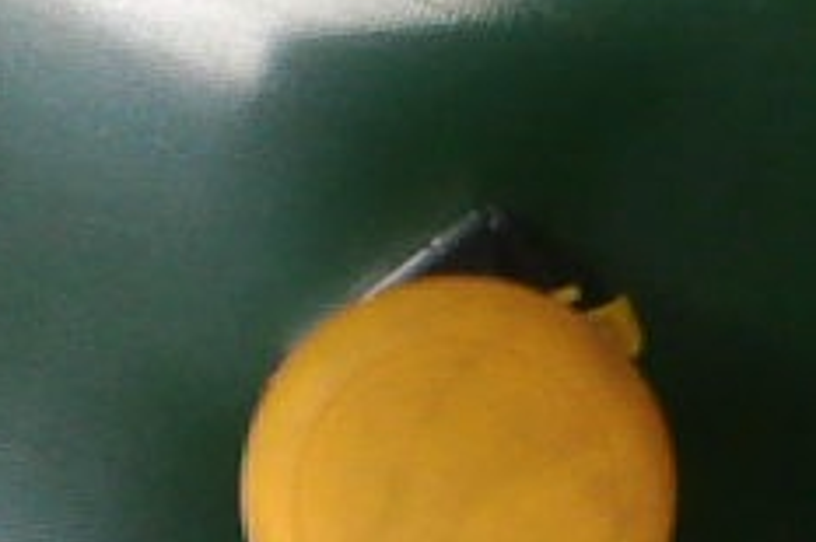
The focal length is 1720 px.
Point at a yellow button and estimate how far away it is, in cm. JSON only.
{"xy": [460, 459], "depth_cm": 14.7}
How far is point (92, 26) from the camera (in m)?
0.219
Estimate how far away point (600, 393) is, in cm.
14.8
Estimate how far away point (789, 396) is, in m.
0.222
